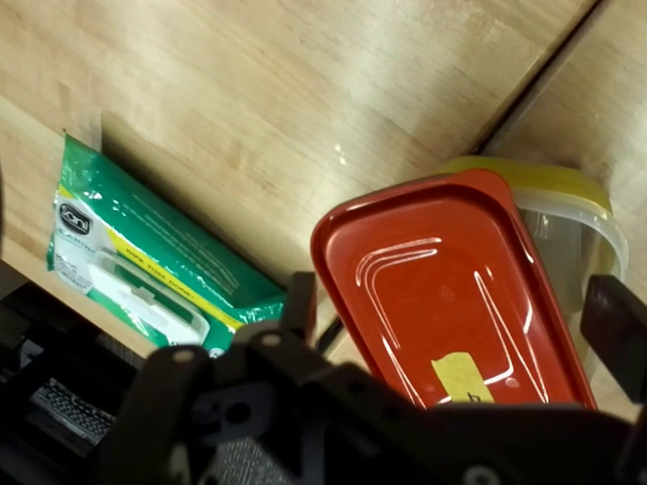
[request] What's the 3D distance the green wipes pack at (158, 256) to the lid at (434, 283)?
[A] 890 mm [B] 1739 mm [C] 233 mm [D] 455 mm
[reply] C
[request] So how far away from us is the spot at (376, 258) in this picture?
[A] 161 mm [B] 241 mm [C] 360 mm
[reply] B
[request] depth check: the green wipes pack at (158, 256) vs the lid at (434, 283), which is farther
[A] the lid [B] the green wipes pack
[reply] B
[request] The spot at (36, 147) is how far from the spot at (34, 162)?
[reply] 21 mm
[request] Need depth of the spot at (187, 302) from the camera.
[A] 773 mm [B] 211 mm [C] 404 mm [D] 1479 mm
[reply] C
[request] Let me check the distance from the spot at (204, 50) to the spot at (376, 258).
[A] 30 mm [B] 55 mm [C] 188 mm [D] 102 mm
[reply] C
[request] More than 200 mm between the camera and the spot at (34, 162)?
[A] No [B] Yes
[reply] B
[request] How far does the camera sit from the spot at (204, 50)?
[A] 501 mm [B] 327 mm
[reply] B
